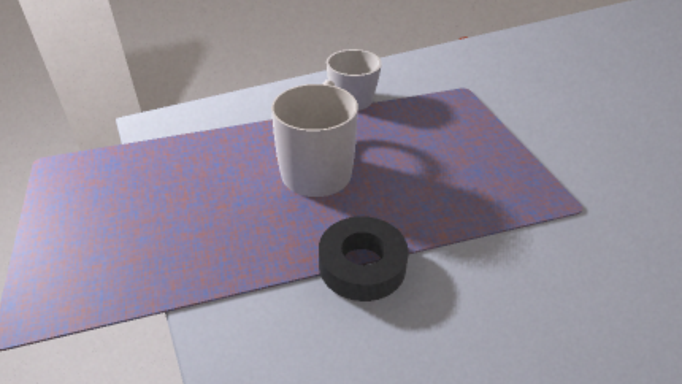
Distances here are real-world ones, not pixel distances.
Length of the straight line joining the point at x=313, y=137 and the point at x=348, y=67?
19.1 cm

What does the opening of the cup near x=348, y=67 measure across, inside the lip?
5.3 cm

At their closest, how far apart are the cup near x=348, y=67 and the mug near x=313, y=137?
2.9 cm

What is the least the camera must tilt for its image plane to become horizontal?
48 degrees

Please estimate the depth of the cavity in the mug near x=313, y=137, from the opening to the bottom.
6.8 cm

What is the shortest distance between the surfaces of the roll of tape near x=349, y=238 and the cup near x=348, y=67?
17.2 cm

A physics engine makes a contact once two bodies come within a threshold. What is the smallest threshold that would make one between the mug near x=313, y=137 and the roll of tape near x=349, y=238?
4.7 cm

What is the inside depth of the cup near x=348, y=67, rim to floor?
3.9 cm

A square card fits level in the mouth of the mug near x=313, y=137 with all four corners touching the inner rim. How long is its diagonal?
6.7 cm

